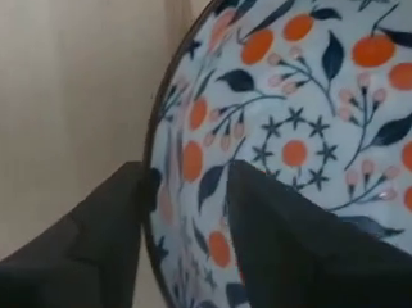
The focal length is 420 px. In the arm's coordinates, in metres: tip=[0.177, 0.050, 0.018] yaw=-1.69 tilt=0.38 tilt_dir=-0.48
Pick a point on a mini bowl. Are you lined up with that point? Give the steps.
Mini bowl: at (345, 92)
Where the gripper would land: (186, 177)
Offset right in the picture: about 0.053 m
Offset up in the picture: about 0.025 m
Picture right, in the arm's axes = (cos(yaw), sin(yaw)) = (cos(-1.69), sin(-1.69)) = (-0.119, -0.993)
Picture up, in the arm's axes = (-sin(yaw), cos(yaw)) = (0.993, -0.119)
Move = offset right * picture right + offset up * picture up = 0.053 * (-0.119, -0.993) + 0.025 * (0.993, -0.119) = (0.019, -0.056) m
Goal = tip + move = (0.177, 0.050) + (0.019, -0.056) = (0.196, -0.006) m
Distance to move = sqrt(0.019^2 + (-0.056)^2) = 0.059 m
Lined up (within 0.02 m)? 0.059 >= 0.02, so no
